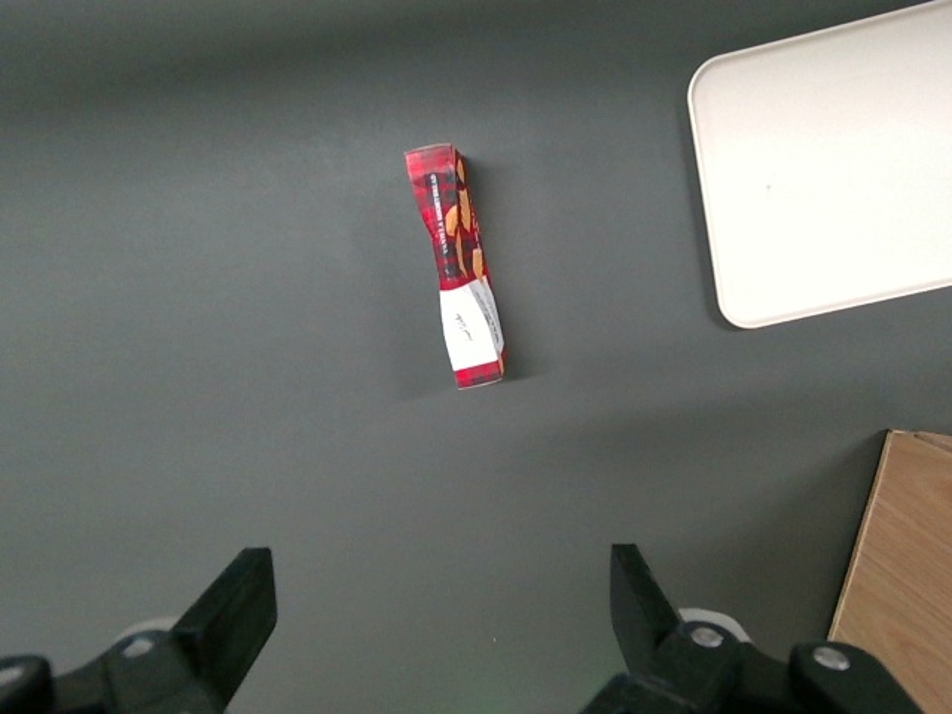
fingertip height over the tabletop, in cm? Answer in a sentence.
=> The tool tip's height over the tabletop is 45.7 cm.
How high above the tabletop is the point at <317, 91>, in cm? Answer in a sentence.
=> The point at <317, 91> is 0.0 cm above the tabletop.
